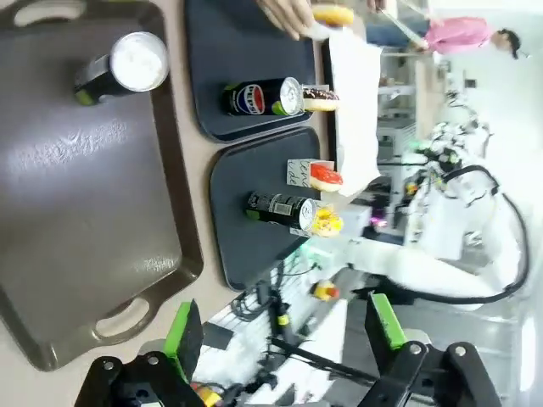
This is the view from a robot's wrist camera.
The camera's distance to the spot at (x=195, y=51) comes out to 39 centimeters.
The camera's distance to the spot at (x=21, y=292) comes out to 24 centimeters.
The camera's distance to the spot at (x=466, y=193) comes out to 96 centimeters.
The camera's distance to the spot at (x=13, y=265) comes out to 23 centimeters.
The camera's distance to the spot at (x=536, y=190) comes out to 337 centimeters.
